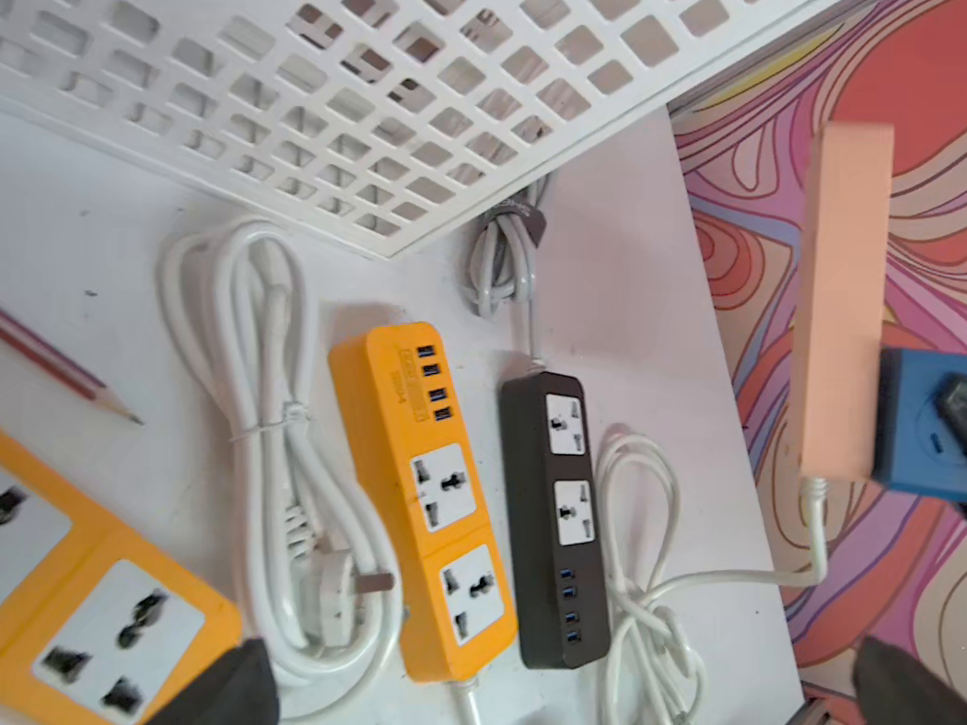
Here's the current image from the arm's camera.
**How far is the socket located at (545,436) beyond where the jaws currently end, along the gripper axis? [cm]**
24.3 centimetres

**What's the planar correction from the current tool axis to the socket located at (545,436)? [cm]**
left: 0.7 centimetres / down: 13.1 centimetres

